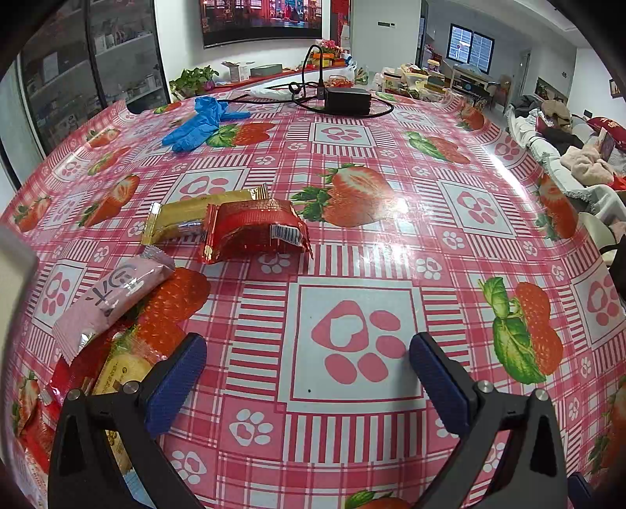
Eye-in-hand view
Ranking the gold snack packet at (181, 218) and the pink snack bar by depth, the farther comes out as the gold snack packet.
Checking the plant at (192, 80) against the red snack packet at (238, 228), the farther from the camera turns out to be the plant.
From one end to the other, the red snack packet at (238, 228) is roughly 6.0 cm.
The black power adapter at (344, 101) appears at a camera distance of 28.5 cm.
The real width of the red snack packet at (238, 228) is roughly 3.0 cm.
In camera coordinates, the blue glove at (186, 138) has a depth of 23.2 cm.
